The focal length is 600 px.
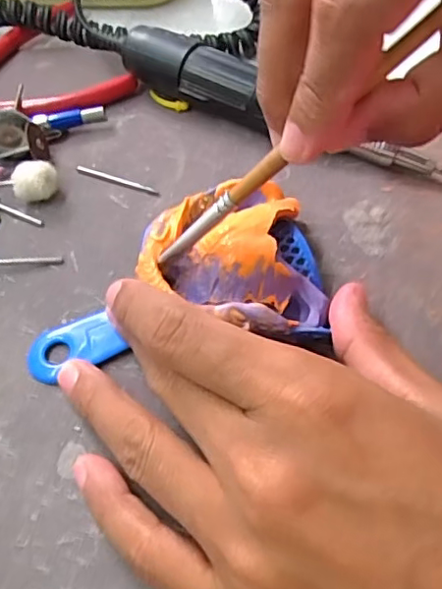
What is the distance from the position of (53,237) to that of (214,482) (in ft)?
0.446

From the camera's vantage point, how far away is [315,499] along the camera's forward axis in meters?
0.139

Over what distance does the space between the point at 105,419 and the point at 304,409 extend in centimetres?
7.1

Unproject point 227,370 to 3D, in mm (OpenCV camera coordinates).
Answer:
(2, 19, 155)

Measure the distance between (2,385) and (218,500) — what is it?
0.098 meters

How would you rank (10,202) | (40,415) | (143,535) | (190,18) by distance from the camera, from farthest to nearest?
(190,18), (10,202), (40,415), (143,535)

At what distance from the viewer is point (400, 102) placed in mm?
163

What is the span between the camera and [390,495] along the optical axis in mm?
137

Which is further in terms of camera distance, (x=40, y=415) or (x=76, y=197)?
(x=76, y=197)

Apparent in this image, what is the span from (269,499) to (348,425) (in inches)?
0.97

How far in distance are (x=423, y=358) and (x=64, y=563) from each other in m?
0.133

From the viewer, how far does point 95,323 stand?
22.4cm

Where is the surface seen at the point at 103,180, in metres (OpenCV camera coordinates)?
(-0.053, -0.052, 0.270)

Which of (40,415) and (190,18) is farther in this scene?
(190,18)

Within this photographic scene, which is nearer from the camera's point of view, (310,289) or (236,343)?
(236,343)

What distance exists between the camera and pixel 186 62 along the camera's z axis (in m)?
0.276

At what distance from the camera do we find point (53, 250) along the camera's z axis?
0.249m

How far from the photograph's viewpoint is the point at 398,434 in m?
0.143

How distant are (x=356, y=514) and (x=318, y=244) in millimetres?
127

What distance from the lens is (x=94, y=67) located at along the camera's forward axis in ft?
1.048

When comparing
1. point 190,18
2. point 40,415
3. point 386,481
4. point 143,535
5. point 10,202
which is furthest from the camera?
point 190,18

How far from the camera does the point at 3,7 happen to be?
319mm

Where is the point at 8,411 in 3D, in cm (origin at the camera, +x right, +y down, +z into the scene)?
(-7.3, 4.0, 20.9)
